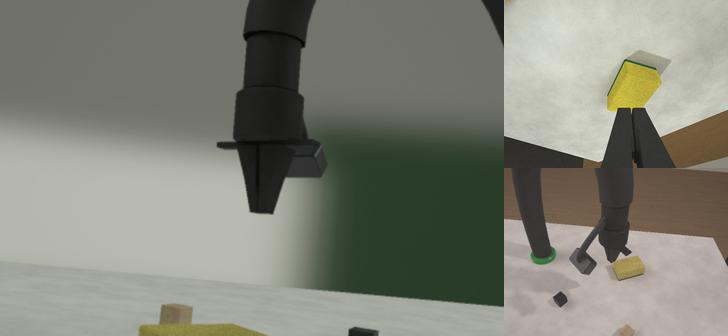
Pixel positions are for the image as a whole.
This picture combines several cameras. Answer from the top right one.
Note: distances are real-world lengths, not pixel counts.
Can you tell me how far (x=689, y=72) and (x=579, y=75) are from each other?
20.5cm

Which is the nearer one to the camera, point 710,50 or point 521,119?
point 710,50

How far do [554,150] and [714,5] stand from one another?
2.279ft

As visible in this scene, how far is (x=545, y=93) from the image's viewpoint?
0.285m

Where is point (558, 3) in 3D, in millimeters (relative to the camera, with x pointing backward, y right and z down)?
(-175, -73, -101)

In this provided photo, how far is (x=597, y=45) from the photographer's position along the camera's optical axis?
217mm

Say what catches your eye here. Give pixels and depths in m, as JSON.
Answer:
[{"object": "sponge", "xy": [632, 86], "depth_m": 0.226}]

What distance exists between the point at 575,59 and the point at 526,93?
0.138 meters

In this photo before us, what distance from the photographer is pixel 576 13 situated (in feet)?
0.603

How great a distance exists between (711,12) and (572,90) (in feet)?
0.860

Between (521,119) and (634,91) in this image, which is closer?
(634,91)

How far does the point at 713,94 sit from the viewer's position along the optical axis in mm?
312

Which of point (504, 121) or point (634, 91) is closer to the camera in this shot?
point (634, 91)

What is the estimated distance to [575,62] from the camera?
0.237 meters

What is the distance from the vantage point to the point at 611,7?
181 mm

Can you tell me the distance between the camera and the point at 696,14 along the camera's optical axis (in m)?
0.192

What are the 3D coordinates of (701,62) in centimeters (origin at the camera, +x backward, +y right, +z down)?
(-24.9, 15.4, -3.8)

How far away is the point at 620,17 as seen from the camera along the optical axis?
0.189m
